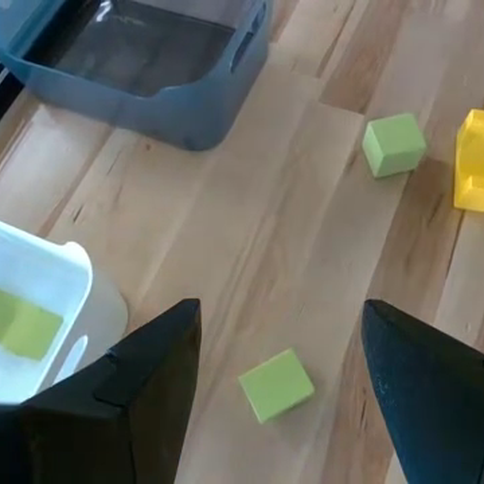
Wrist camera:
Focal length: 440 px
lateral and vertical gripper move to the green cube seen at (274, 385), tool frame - 0.2 inches right and 4.2 inches down.
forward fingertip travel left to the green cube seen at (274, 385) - 4.4 inches.
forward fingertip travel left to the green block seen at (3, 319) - 5.8 inches.
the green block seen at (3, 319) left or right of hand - Left.
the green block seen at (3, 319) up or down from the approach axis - Down.
